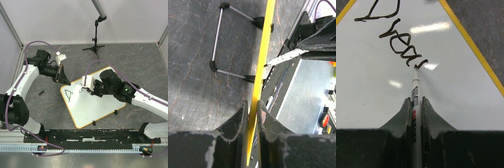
I want to know how far the white marker seen at <415, 87> is from the camera. No need to be exact.
6 inches.
please estimate depth for the spot at pixel <450, 66>
No need to be exact.
7 inches.
Under 10 inches from the camera, the spot at pixel <424, 68>? (yes/no)
Yes.
Does the camera see the spot at pixel <413, 107> at a greater distance than the spot at pixel <385, 102>? (yes/no)
No.
what depth is the spot at pixel <398, 87> at
No need to be exact.
8 inches.
Depth reading at the spot at pixel <365, 103>? No need to be exact.
9 inches.
What is the distance between the camera and the spot at pixel <433, 102>? No need to be exact.
8 inches.
